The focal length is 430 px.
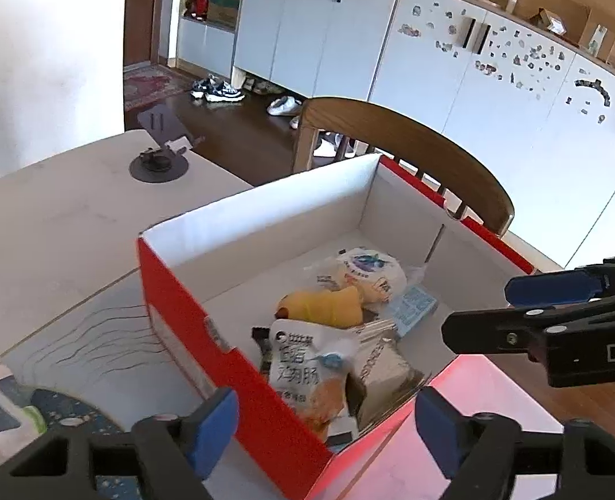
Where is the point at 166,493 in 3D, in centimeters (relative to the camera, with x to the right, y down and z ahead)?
(-2.5, 4.1, 6.3)

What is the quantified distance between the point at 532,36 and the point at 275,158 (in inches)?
53.09

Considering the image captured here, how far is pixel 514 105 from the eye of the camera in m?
1.608

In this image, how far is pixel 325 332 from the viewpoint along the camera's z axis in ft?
1.066

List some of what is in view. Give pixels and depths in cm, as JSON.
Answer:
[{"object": "chicken snack pouch", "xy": [300, 372], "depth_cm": 31.0}, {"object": "yellow bread roll", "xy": [323, 305], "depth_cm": 36.6}, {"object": "silver pouch", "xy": [380, 370], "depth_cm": 32.3}, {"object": "round blueberry snack pack", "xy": [369, 268], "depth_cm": 40.1}, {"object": "small blue packet", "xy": [415, 303], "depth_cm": 40.7}, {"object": "red cardboard box", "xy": [183, 305], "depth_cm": 27.9}]

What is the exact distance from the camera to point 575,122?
1461 millimetres

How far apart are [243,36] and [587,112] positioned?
195.0 centimetres

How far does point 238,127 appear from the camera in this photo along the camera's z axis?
2337mm

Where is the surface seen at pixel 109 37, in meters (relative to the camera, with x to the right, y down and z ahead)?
(-0.600, -0.657, 1.092)

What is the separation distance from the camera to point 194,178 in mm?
559

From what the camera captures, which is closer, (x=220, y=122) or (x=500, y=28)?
(x=500, y=28)

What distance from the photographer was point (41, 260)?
403 millimetres

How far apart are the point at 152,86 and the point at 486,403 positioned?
2.823m

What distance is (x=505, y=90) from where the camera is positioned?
63.23 inches

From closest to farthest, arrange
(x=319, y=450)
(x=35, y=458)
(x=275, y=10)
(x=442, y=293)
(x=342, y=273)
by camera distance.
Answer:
(x=35, y=458), (x=319, y=450), (x=342, y=273), (x=442, y=293), (x=275, y=10)

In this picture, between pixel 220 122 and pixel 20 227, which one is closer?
pixel 20 227

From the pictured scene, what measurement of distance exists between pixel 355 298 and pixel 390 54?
1824 millimetres

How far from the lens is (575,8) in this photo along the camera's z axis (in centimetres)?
144.1
